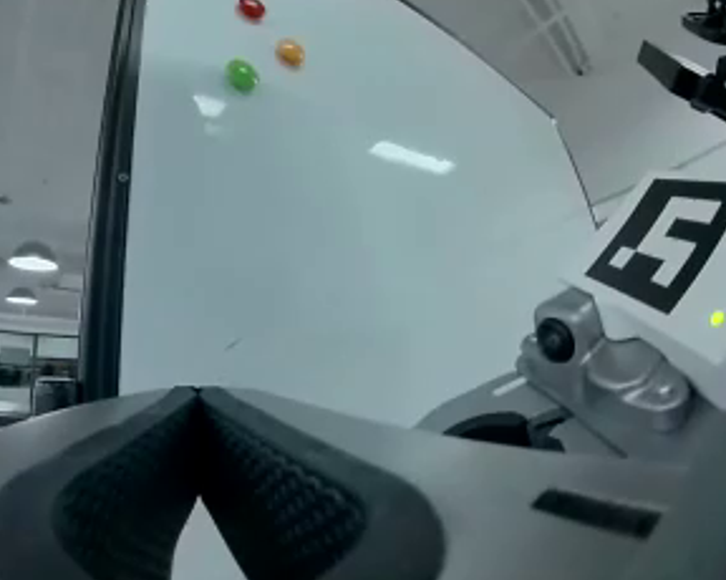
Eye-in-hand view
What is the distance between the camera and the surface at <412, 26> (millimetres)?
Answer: 561mm
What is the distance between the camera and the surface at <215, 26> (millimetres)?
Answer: 255mm
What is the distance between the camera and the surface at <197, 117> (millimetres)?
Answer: 223mm
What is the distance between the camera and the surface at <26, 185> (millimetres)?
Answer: 2201mm
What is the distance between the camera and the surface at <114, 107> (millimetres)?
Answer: 177mm
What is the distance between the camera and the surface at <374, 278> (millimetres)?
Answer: 315mm
